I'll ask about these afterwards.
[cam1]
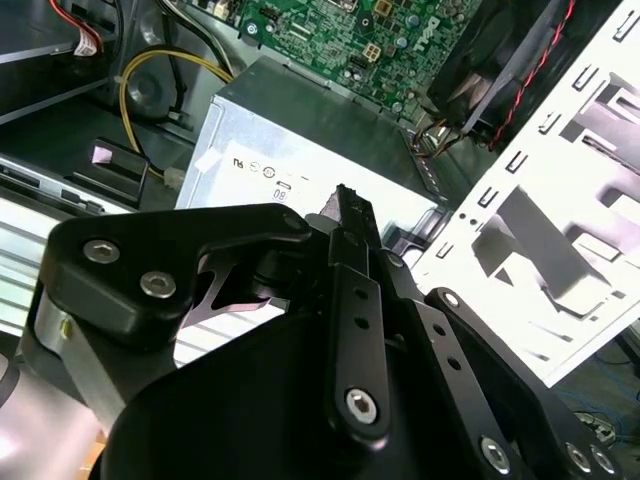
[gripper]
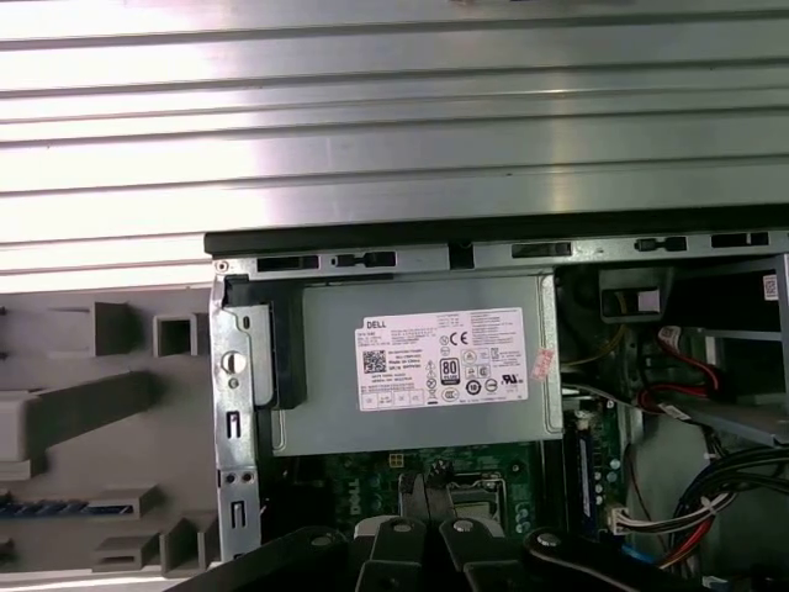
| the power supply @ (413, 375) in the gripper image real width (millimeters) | 109 |
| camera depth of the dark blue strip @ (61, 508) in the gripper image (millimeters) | 348 |
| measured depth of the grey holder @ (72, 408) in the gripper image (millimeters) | 274 |
